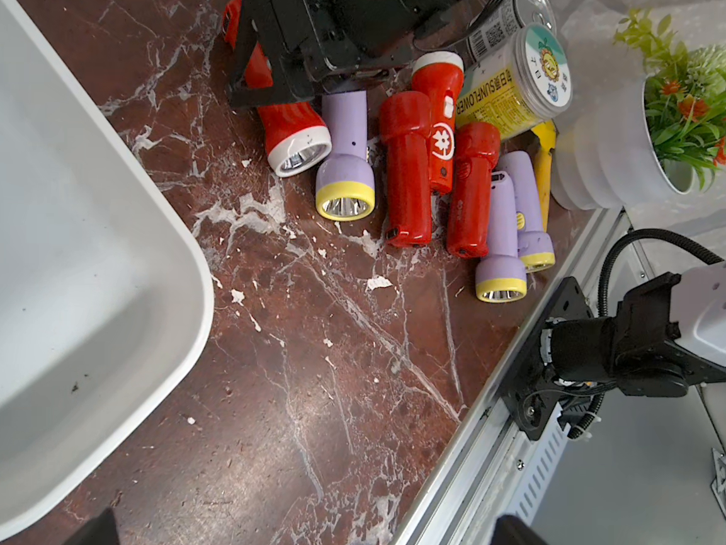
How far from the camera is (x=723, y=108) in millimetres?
470

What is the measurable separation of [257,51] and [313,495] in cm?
29.2

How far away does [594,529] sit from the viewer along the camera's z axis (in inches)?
20.30

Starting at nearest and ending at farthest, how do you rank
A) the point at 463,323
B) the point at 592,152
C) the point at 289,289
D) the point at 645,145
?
the point at 289,289 < the point at 463,323 < the point at 645,145 < the point at 592,152

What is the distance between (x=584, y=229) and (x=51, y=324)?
630mm

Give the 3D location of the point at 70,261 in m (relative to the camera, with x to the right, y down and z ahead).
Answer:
(-0.168, -0.006, 0.223)

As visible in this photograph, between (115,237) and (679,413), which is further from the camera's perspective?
(679,413)

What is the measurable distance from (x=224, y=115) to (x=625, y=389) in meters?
0.431

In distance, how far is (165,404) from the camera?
244 millimetres

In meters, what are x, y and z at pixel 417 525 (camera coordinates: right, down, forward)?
(0.043, 0.199, 0.355)

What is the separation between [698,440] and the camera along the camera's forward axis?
749 mm

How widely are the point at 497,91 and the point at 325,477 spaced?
0.370 metres

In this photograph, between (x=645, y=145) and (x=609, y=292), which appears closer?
(x=645, y=145)

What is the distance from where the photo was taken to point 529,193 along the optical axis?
1.595 feet

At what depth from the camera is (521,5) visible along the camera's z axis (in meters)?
0.493

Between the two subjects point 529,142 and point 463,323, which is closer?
point 463,323

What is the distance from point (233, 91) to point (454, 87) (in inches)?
8.67

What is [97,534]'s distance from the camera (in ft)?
0.250

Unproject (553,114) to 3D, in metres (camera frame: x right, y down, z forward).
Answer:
(0.178, -0.141, 0.447)

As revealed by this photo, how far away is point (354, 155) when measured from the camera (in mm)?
329

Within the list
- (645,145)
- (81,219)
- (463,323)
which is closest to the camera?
(81,219)

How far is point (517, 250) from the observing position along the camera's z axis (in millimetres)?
446

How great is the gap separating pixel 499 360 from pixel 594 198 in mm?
235
